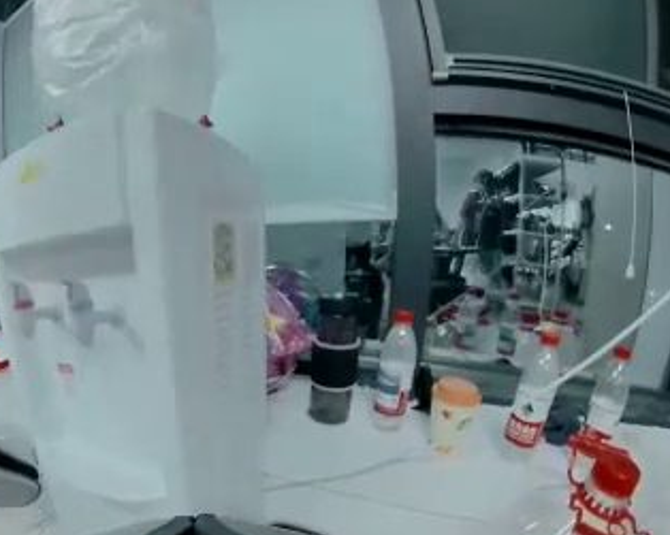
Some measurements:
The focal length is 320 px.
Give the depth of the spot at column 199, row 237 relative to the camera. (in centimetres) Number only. 29.6
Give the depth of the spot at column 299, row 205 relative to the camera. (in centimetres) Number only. 86.6
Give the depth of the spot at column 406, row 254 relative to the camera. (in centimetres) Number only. 72.9
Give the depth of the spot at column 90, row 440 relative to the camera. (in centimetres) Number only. 29.3
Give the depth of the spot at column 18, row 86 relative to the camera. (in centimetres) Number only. 94.0
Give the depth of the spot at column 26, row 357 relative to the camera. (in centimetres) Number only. 28.1
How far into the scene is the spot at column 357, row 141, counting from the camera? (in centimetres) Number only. 83.9
